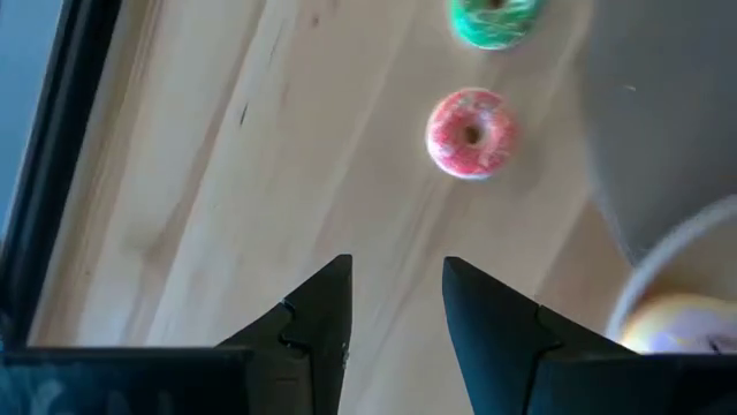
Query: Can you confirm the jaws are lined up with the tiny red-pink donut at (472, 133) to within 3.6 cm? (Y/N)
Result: N.
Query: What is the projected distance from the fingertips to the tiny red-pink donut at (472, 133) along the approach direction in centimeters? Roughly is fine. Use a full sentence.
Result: Only counting the approach direction, the tiny red-pink donut at (472, 133) is forward of the fingertip plane by 11 cm.
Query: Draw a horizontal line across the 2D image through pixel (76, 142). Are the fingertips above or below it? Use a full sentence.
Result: In the 2D image, the fingertips are below pixel (76, 142).
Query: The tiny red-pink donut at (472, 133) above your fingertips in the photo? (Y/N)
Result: Y.
